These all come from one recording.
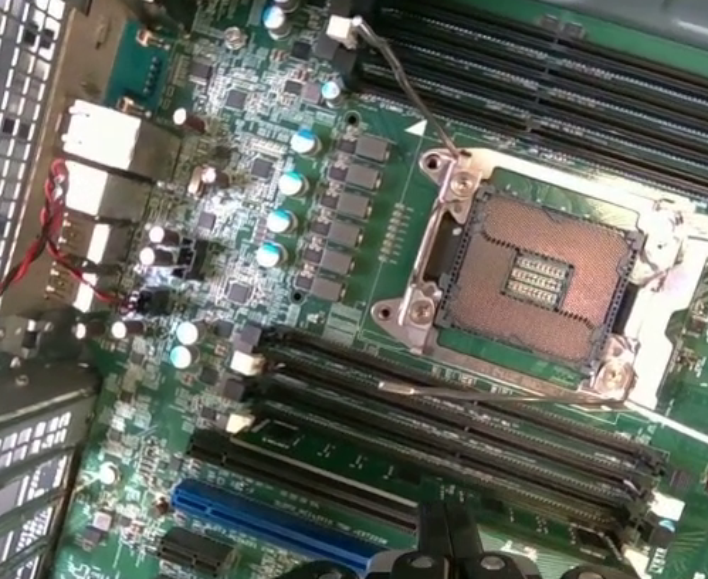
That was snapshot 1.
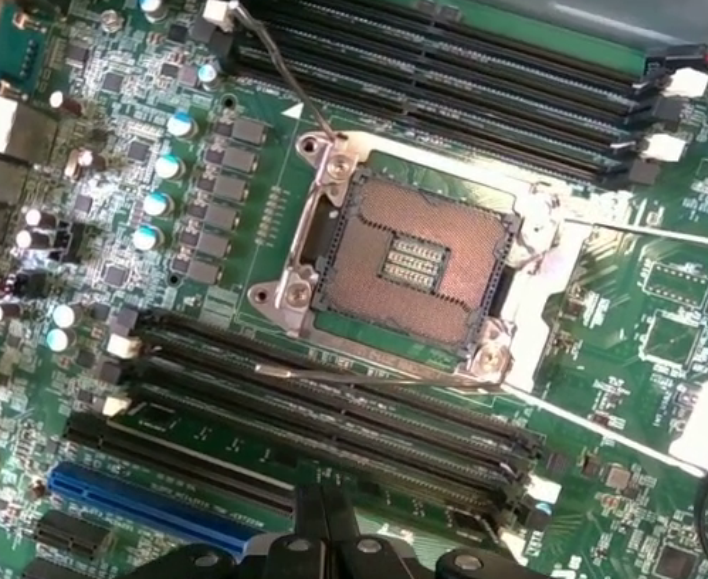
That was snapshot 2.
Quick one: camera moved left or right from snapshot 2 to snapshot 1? left
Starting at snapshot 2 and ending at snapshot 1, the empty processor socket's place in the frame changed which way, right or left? right
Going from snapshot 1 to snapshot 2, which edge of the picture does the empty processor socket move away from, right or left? right
